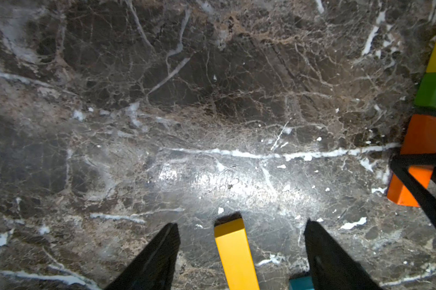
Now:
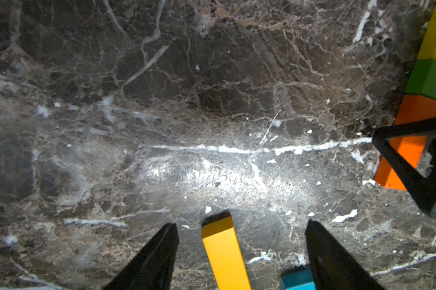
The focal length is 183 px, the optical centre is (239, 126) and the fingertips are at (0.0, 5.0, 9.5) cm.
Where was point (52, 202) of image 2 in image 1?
[81, 197]
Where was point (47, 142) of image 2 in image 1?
[80, 143]
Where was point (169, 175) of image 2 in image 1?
[186, 176]
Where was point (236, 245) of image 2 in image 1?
[247, 246]
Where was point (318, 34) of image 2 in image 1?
[328, 47]
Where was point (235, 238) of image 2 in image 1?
[245, 239]
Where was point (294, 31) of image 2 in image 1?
[305, 45]
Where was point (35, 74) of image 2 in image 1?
[74, 82]
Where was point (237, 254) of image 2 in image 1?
[247, 256]
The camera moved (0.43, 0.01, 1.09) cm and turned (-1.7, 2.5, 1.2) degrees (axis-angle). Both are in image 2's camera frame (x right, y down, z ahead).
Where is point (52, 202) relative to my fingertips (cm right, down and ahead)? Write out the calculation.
Match in image 1: (81, 197)
Lens distortion: small
Corrected for the turn = (81, 197) rotated by (1.7, -2.5, -1.2) degrees = (70, 197)
Disparity in x = 70 - 52 = 18 px
Pixels from centre = 70 - 239 = -169 px
Depth = (focal length * move right - pixels from centre * move ahead) / disparity = (183 * 0.43 - (-169) * 1.09) / 18 = (78.69 - (-184.21)) / 18 = 262.9 / 18 = 14.6 cm
Right of the camera ~ -15.0 cm
Down from the camera ~ 5.7 cm
Offset = (right, down, depth) - fingertips = (-15.0, 5.7, 14.6) - (0.0, 5.0, 9.5) = (-15.0, 0.7, 5.1) cm
Between the fingers? no
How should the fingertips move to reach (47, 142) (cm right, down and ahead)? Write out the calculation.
Match in image 1: (80, 143)
Lens distortion: small
Corrected for the turn = (80, 143) rotated by (1.7, -2.5, -1.2) degrees = (66, 142)
Disparity in x = 66 - 47 = 19 px
Pixels from centre = 66 - 239 = -173 px
Depth = (focal length * move right - pixels from centre * move ahead) / disparity = (183 * 0.43 - (-173) * 1.09) / 19 = (78.69 - (-188.57)) / 19 = 267.26 / 19 = 14.1 cm
Right of the camera = (x - centre x) * depth / focal length = (47 - 239) * 14.1 / 183 = -14.8 cm
Down from the camera = (y - centre y) * depth / focal length = (142 - 126) * 14.1 / 183 = 1.2 cm
Offset = (right, down, depth) - fingertips = (-14.8, 1.2, 14.1) - (0.0, 5.0, 9.5) = (-14.8, -3.8, 4.6) cm
Between the fingers? no
